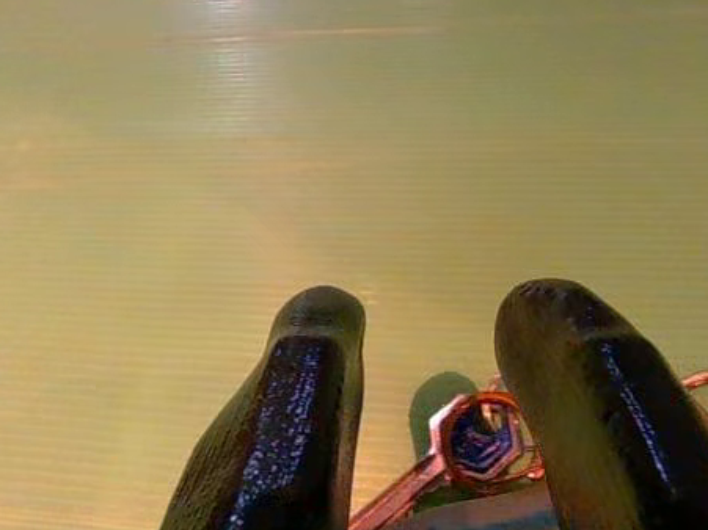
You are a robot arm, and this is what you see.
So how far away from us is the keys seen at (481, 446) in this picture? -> The keys seen at (481, 446) sits about 4.7 in away.
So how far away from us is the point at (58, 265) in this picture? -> The point at (58, 265) sits about 6.9 in away.
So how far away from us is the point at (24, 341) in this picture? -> The point at (24, 341) sits about 6.4 in away.
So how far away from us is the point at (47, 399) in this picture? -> The point at (47, 399) sits about 5.9 in away.
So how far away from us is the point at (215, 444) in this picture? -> The point at (215, 444) sits about 2.7 in away.
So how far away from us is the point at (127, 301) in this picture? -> The point at (127, 301) sits about 6.4 in away.
